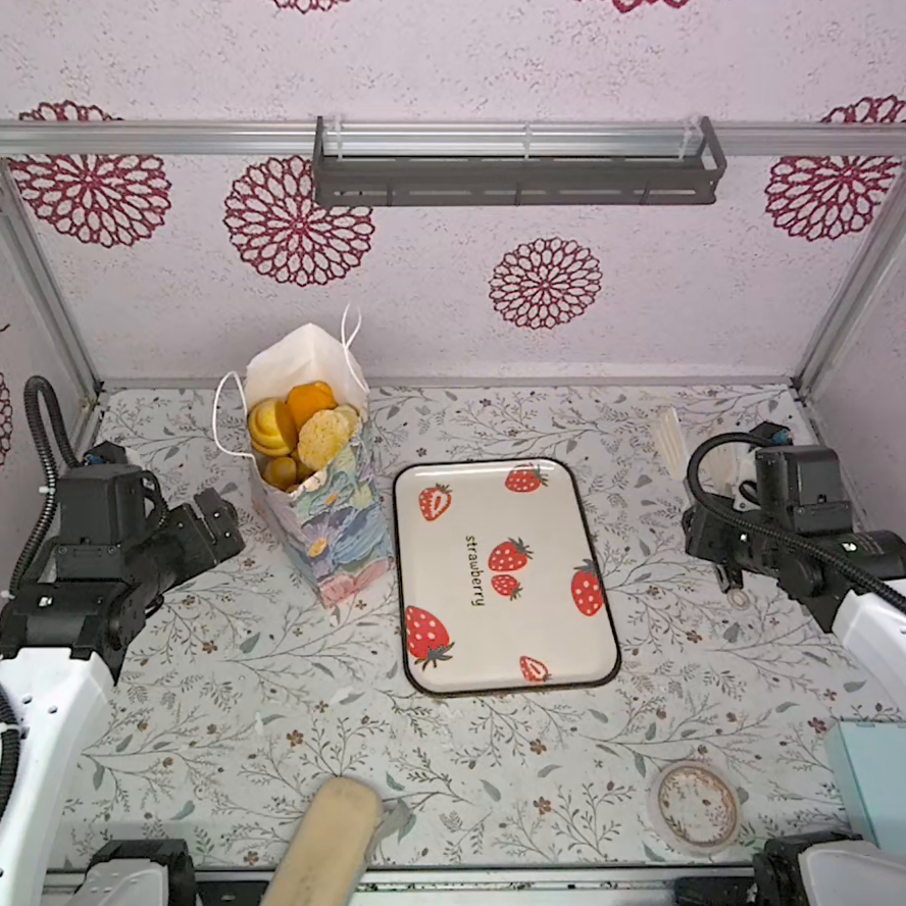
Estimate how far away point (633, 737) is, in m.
0.88
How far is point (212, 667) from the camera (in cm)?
93.6
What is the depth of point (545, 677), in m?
0.92
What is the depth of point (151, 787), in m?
0.84
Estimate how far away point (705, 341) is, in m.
1.24
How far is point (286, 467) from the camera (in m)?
0.93
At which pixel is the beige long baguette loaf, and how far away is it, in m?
(335, 826), 0.792 m
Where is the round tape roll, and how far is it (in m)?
(695, 808), 0.832 m
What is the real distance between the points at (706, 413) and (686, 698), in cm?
48.8
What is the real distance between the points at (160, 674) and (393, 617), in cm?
29.3
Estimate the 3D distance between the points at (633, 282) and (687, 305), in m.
0.10
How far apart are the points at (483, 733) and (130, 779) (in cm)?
40.3
